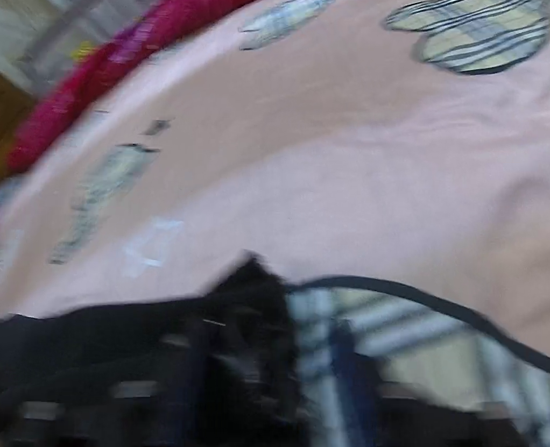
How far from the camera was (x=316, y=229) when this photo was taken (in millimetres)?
188

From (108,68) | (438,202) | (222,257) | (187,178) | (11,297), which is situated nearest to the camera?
(438,202)

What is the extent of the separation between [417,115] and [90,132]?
0.765 metres

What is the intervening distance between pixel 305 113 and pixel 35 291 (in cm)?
42.7

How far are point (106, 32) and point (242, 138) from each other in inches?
67.86

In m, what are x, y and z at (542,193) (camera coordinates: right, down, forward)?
(0.130, -0.017, 0.122)

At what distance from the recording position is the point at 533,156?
13.5 centimetres

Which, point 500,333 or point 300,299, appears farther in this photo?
point 300,299

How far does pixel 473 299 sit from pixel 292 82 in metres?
0.280

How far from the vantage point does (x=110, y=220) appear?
358 millimetres

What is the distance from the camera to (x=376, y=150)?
20.0 centimetres

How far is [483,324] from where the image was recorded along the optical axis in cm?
10.9

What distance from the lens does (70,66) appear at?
1.531m

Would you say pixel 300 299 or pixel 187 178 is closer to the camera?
pixel 300 299

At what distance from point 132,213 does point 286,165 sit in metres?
0.186

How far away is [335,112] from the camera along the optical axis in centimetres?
25.0

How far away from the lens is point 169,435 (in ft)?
0.188

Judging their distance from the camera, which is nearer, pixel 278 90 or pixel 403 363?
pixel 403 363

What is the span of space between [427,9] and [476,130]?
9.14 inches

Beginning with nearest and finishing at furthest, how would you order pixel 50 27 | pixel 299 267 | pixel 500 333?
pixel 500 333
pixel 299 267
pixel 50 27

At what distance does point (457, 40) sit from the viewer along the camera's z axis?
8.97 inches

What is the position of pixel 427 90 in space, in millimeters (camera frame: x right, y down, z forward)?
(111, -98, 209)

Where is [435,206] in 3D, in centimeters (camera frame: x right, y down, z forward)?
(8.1, -0.9, 15.4)
